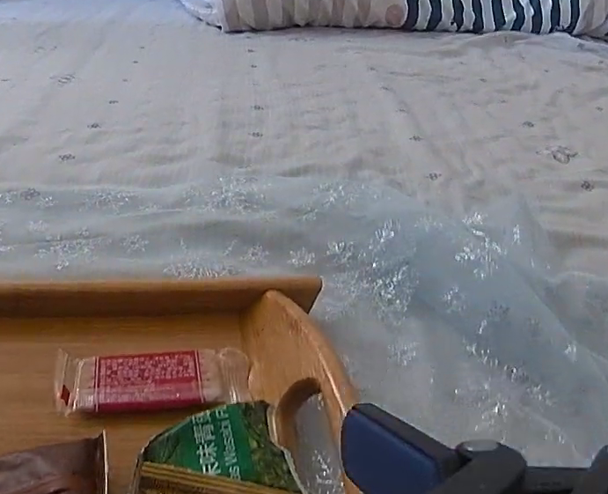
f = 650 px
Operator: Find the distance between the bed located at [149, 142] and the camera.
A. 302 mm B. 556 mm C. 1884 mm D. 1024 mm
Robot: B
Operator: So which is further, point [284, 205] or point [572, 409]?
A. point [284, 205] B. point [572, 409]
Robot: A
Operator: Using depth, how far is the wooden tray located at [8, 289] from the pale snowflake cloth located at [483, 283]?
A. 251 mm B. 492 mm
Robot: A
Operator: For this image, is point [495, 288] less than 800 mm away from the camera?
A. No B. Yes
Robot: B
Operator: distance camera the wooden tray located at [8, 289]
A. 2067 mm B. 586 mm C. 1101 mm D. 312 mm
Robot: D
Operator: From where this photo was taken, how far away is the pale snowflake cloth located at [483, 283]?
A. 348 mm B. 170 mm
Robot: A
